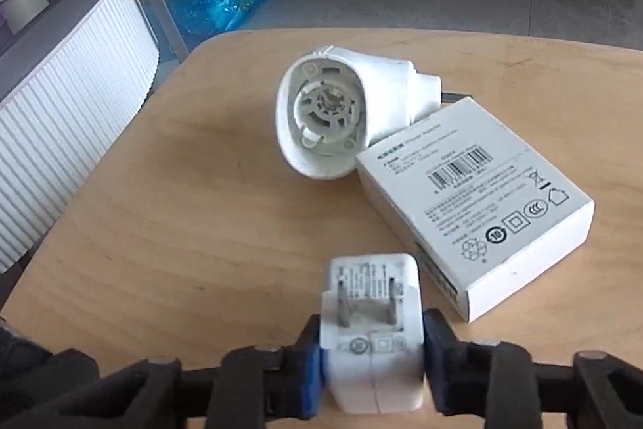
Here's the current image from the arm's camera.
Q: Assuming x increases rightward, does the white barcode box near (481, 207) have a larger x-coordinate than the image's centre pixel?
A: yes
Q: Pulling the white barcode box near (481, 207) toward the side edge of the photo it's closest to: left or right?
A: right
